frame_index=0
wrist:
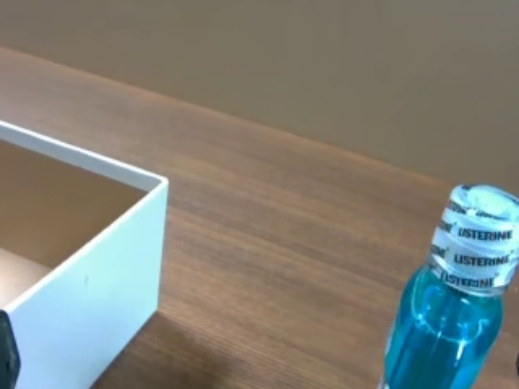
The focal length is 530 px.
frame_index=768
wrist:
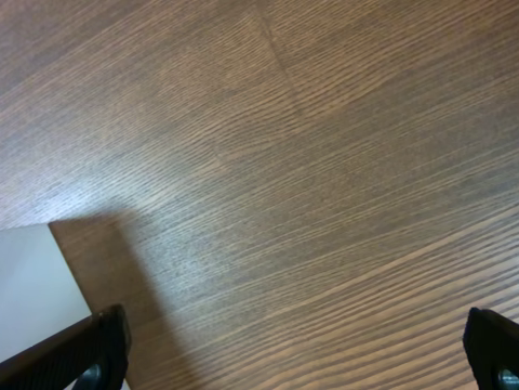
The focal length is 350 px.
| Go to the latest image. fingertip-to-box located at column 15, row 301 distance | 26.0 cm |
